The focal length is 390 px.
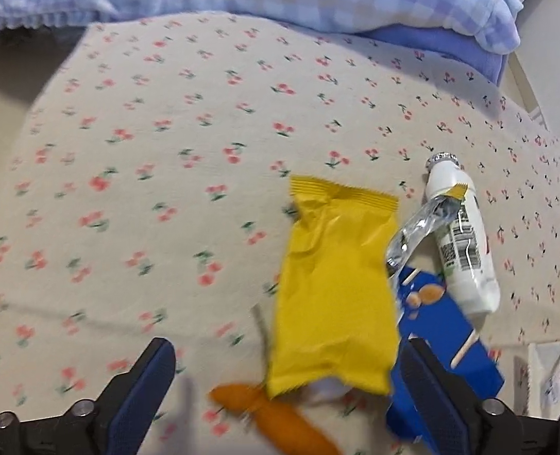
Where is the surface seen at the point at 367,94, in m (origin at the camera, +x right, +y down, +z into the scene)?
(0.075, -0.119, 0.256)

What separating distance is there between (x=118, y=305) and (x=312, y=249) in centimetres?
10.7

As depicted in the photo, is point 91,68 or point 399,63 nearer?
point 91,68

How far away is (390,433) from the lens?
0.141 metres

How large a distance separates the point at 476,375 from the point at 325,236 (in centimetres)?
12.3

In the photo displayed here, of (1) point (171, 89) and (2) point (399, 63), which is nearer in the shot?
(1) point (171, 89)

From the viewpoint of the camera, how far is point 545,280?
0.218 m

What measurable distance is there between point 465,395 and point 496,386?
0.129m

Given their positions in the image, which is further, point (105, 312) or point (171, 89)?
point (171, 89)

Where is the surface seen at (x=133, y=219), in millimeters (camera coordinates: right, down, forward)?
(-85, -6, 170)

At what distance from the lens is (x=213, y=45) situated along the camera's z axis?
253mm

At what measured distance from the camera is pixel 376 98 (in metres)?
0.257

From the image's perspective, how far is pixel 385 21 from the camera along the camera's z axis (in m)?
0.262

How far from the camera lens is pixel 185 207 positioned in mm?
179

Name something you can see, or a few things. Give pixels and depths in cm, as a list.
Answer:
- orange peel (285,424): 11.7 cm

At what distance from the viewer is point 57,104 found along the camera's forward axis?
210 mm

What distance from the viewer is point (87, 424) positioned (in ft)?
0.174

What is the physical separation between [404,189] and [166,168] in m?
0.163
